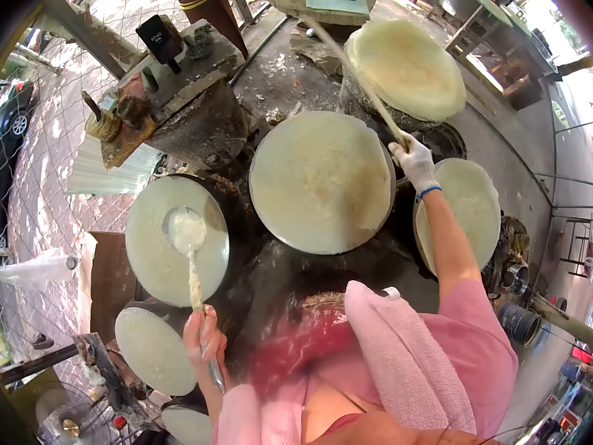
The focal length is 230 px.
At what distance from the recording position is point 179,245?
1.282 feet

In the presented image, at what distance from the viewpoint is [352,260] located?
4.316ft

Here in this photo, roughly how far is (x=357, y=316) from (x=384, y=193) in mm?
373

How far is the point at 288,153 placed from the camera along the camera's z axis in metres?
0.58

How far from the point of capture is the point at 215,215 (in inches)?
22.61

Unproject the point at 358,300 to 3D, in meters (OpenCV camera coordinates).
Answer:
(0.099, 0.122, 0.336)

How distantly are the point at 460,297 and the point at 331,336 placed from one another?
0.726 ft

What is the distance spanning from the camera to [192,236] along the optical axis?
0.39 meters

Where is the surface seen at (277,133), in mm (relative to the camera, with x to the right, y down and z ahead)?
(-50, -242, 583)

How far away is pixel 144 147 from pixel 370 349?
1337 millimetres

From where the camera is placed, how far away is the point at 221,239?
0.58 meters

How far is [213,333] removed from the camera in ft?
1.00

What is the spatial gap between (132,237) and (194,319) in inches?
18.63

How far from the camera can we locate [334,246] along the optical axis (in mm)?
574

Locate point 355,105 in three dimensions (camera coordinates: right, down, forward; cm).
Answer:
(21.3, -42.8, 73.8)

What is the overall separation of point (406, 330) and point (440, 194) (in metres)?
0.29

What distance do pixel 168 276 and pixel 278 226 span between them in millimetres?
358

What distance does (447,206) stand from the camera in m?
0.38
